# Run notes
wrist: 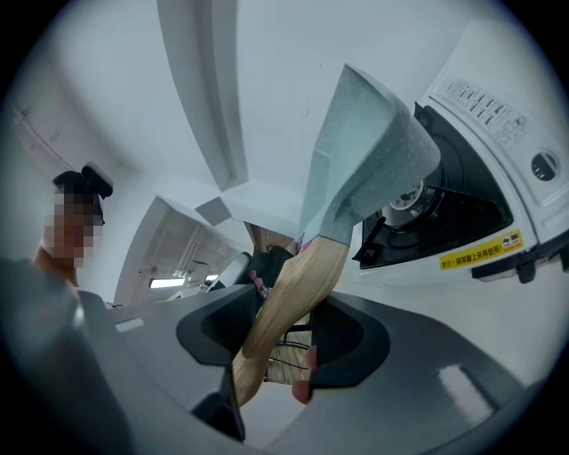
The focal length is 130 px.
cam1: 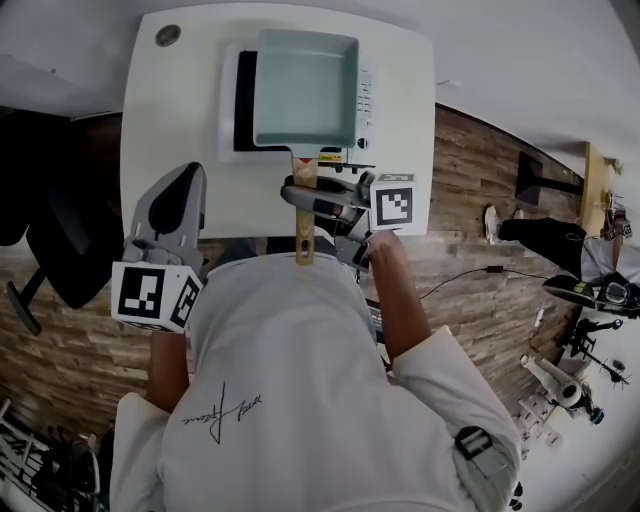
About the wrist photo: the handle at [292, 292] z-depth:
7 cm.
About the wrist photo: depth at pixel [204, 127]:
49 cm.
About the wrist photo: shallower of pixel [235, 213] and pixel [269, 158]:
Pixel [269, 158].
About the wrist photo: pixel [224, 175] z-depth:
84 cm.
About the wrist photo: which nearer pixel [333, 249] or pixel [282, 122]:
Pixel [333, 249].
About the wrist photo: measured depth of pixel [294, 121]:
46 cm.
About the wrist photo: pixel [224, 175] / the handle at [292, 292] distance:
96 cm.
